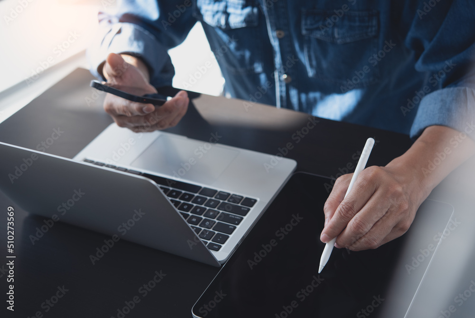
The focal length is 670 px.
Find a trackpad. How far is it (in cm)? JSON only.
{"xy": [185, 158], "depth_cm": 91.2}
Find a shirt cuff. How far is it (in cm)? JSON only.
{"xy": [133, 47], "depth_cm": 104.7}
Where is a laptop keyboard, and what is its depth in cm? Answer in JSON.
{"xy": [201, 206], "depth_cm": 82.8}
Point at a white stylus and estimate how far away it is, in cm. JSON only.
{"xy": [351, 183], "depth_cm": 75.4}
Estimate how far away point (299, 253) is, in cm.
76.2
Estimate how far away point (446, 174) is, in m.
0.833
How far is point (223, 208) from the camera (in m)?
0.821
